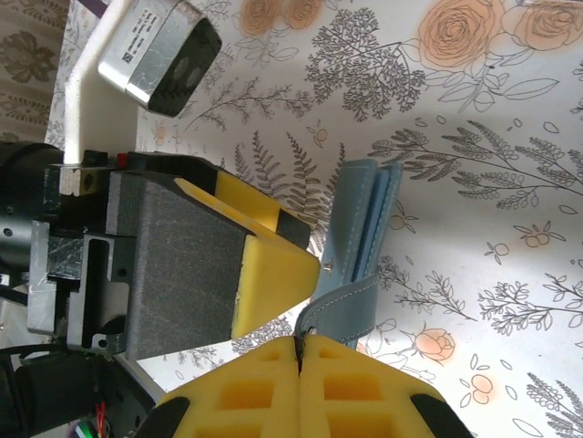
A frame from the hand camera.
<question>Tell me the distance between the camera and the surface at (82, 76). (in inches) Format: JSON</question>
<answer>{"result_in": 5.0}</answer>
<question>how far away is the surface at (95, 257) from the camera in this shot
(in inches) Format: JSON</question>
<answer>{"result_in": 4.6}</answer>
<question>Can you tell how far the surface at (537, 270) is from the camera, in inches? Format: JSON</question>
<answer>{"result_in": 6.2}</answer>
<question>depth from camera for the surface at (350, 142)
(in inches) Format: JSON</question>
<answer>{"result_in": 8.4}</answer>
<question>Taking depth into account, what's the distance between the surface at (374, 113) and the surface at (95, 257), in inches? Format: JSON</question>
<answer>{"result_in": 6.3}</answer>
